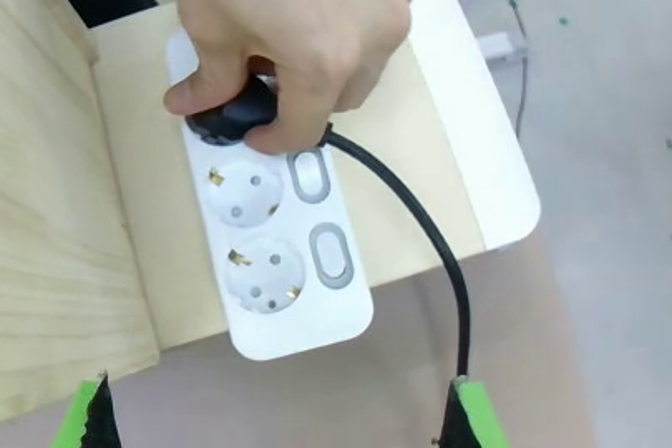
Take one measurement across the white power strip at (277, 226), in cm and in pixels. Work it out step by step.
Real size ~ 6.8 cm
Edge pixels: (209, 244), (345, 210)
Size in the image = sqrt((345 - 209)**2 + (244 - 210)**2) = 140 px
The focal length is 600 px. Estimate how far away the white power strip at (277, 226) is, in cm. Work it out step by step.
Depth = focal length * real size / size in the image = 600 * 6.8 / 140 = 29.1 cm
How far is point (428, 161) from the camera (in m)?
0.328
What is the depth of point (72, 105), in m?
0.283
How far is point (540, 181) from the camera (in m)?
1.278
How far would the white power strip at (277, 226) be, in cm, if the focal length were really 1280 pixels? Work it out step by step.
Depth = focal length * real size / size in the image = 1280 * 6.8 / 140 = 62.2 cm
